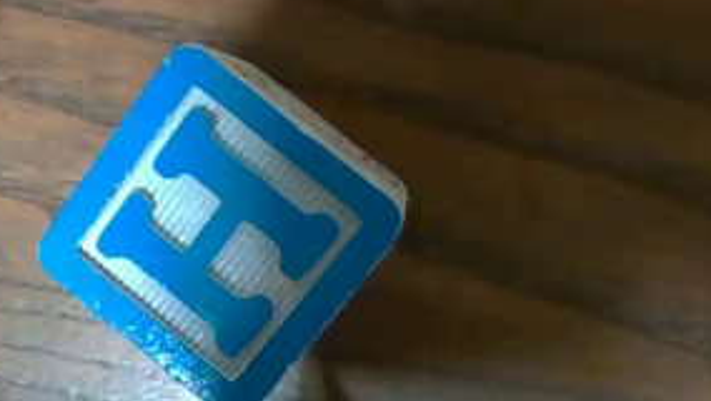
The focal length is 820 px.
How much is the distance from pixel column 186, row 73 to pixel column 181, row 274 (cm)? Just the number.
2.1
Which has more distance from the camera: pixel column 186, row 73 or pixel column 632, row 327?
pixel column 632, row 327
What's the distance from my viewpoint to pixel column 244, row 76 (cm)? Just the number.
8.7
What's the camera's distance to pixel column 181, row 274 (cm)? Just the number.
8.5
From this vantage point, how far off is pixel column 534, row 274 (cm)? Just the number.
11.3
